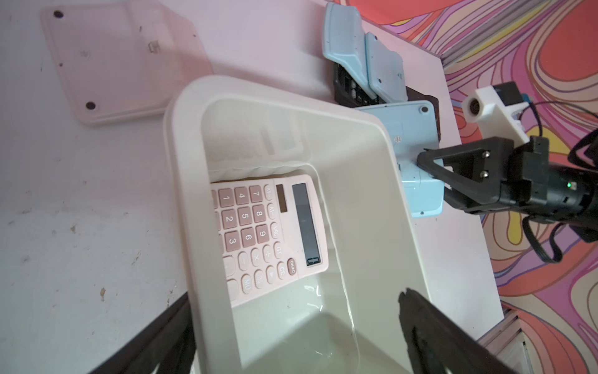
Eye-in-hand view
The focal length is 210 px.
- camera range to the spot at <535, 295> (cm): 53.3
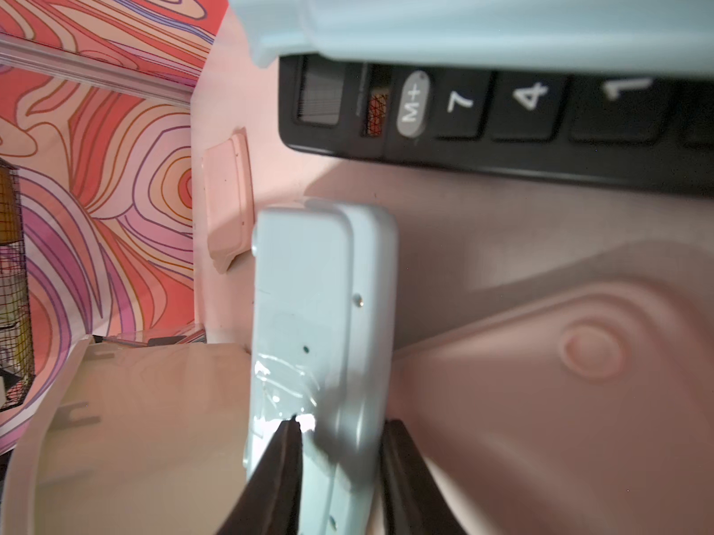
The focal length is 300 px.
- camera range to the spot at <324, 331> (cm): 9.3
